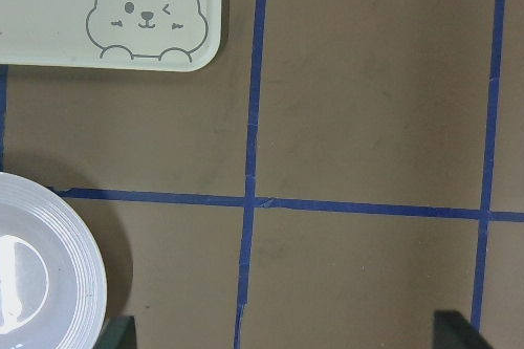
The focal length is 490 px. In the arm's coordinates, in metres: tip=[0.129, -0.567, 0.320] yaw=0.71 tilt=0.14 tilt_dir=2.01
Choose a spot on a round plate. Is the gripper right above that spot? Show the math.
Round plate: pixel (6, 275)
Going straight down, the gripper lands at: (246, 215)
Offset right in the image ≈ -0.234 m
Offset up in the image ≈ -0.051 m
Image right, in the arm's axes = (cos(yaw), sin(yaw)) = (cos(0.71), sin(0.71)) = (0.758, 0.652)
Image up, in the arm's axes = (-sin(yaw), cos(yaw)) = (-0.652, 0.758)
Move = offset right * image right + offset up * image up = -0.234 * (0.758, 0.652) + (-0.051) * (-0.652, 0.758) = (-0.144, -0.191) m
Goal = tip + move = (0.129, -0.567) + (-0.144, -0.191) = (-0.015, -0.758) m
Distance to move = sqrt((-0.144)^2 + (-0.191)^2) = 0.239 m
Lined up (within 0.02 m)? 0.239 >= 0.02, so no
